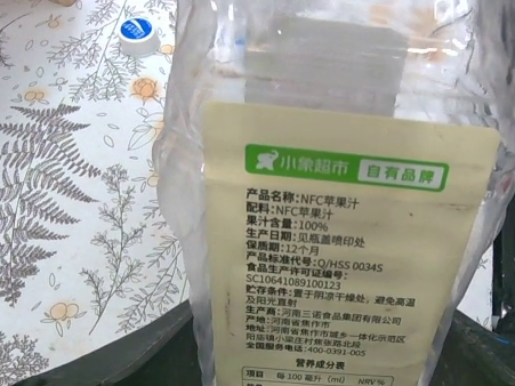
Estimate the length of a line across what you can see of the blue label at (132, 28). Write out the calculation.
True size ≈ 2.3 cm
Edge pixels: (121, 28), (151, 28)
Apparent size = 151 - 121 = 30 px
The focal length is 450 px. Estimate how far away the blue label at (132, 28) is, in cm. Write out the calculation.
Depth = focal length * true size / apparent size = 450 * 2.3 / 30 = 34.5 cm
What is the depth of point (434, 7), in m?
0.074
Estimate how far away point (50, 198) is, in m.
0.301
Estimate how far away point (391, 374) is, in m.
0.083
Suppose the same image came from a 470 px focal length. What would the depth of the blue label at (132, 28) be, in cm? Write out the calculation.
Depth = focal length * true size / apparent size = 470 * 2.3 / 30 = 36.0 cm
